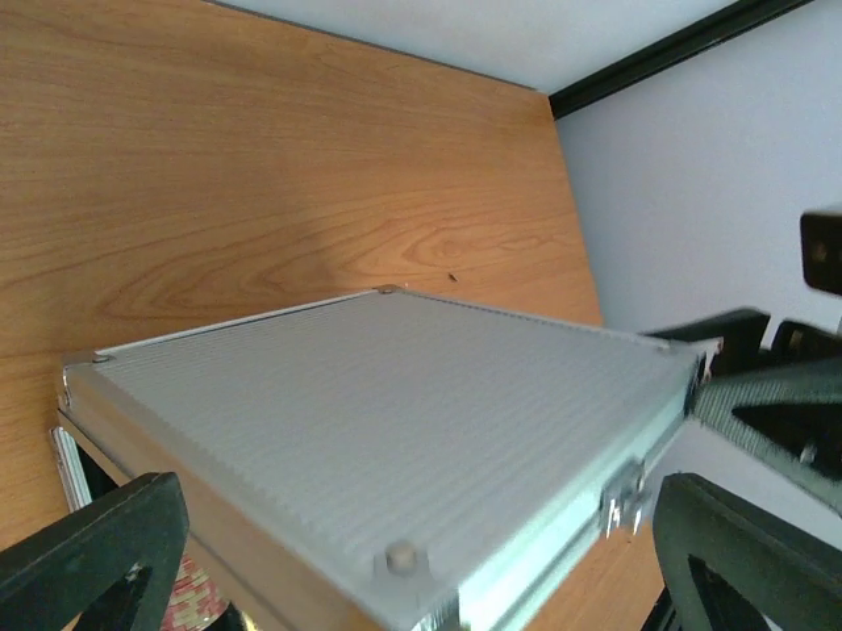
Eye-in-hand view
Query: Sideways move to line up with the slim metal hinge seen at x=624, y=502, please. I need it in centimeters.
Result: 6.4 cm to the right
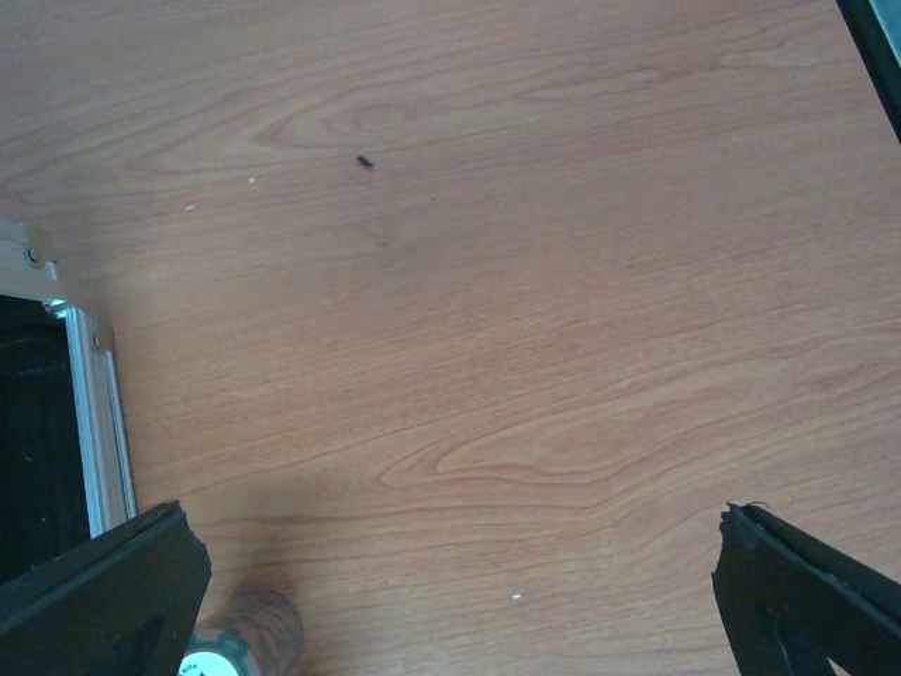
Query: Sideways move to line up with the small silver aluminium case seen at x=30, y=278, please. I need it in centimeters.
Result: 17.6 cm to the left
